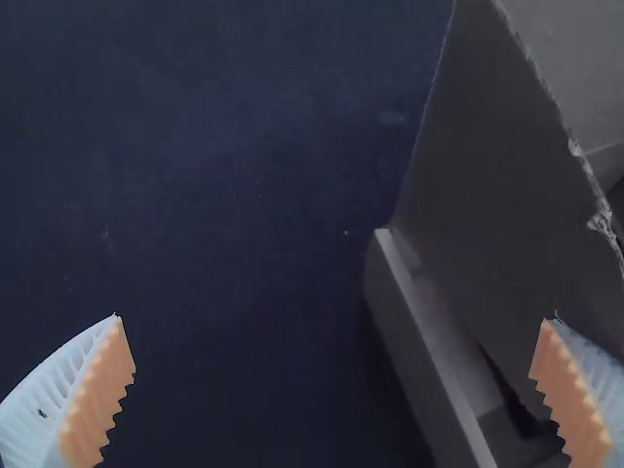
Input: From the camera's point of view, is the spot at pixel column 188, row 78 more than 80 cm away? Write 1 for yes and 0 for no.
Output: 0
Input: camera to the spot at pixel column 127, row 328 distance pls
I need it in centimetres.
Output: 26.8 cm
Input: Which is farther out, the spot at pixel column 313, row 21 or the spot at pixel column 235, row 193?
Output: the spot at pixel column 313, row 21
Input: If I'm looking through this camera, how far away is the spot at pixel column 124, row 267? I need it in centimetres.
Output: 28.0 cm
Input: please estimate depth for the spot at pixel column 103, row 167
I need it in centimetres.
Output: 30.4 cm
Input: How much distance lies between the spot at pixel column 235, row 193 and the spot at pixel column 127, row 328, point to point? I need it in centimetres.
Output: 9.7 cm
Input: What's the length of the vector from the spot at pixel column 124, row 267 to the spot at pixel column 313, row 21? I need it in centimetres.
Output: 21.0 cm
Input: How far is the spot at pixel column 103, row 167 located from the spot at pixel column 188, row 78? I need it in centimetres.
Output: 8.2 cm
